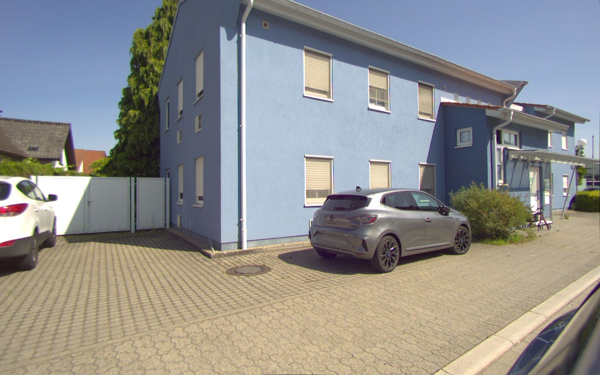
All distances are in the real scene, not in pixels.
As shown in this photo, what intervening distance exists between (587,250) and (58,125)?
95.6ft

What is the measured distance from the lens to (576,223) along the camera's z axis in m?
12.3

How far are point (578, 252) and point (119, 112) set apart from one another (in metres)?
17.9

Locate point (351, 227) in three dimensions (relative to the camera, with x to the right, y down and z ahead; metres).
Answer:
(0.96, 0.71, 5.34)

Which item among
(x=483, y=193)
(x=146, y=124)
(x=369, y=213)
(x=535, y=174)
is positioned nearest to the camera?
(x=369, y=213)

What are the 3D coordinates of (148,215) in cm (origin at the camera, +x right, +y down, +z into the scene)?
(-528, 108, 1113)

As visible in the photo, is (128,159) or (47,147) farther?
(47,147)

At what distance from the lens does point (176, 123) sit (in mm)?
10882

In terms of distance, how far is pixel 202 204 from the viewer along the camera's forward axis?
792cm

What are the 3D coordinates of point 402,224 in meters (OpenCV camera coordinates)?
(1.88, 0.69, 5.51)

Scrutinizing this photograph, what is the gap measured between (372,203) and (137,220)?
8.90 meters

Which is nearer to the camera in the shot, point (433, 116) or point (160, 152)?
point (433, 116)

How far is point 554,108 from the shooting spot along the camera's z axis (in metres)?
16.7

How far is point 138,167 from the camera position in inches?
552

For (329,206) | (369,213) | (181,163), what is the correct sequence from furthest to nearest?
1. (181,163)
2. (329,206)
3. (369,213)

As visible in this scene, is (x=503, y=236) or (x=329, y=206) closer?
(x=329, y=206)

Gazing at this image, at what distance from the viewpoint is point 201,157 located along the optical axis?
8379 millimetres

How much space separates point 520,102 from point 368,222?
17.6 metres

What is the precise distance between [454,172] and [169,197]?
1044cm

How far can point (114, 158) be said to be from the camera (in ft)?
48.5

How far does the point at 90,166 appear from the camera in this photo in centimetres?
1425

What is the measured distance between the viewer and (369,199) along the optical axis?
18.0 feet

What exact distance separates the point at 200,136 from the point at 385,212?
5220 millimetres
